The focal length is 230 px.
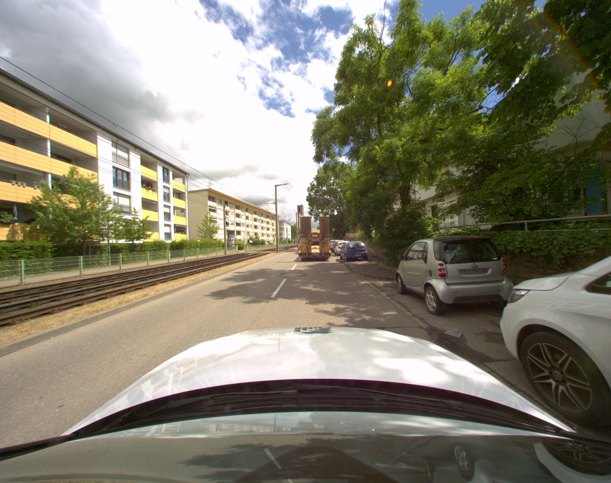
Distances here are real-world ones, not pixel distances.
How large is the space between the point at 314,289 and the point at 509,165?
6274 mm

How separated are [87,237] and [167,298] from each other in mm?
18579

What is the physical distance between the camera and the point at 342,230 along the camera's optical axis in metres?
41.4

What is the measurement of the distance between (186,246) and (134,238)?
32.3 ft

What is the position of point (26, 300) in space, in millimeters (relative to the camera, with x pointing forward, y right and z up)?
(7688, -9534, -1994)

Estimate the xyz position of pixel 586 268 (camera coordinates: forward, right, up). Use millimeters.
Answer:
(1794, 2175, -220)

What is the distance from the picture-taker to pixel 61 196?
16.6m

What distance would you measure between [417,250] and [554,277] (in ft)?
11.0

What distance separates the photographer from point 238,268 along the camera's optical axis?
13258 millimetres

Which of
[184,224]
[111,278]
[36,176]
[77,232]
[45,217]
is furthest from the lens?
[184,224]

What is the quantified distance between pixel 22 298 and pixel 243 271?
298 inches

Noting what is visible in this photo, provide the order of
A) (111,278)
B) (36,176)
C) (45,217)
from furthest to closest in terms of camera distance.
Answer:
(36,176)
(45,217)
(111,278)

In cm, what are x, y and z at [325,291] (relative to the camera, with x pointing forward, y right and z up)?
(698, 48, -154)

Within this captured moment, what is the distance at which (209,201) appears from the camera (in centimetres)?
5548

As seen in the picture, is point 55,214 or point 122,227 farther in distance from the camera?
point 122,227

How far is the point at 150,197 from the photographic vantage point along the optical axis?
30.1m

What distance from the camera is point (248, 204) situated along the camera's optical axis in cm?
7644

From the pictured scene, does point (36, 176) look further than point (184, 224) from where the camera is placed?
No

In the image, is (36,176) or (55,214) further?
(36,176)

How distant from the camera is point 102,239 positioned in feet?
61.3

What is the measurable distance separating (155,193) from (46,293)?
87.2ft

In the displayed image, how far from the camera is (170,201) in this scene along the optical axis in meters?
34.0

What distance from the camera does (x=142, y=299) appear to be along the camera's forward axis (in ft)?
19.0
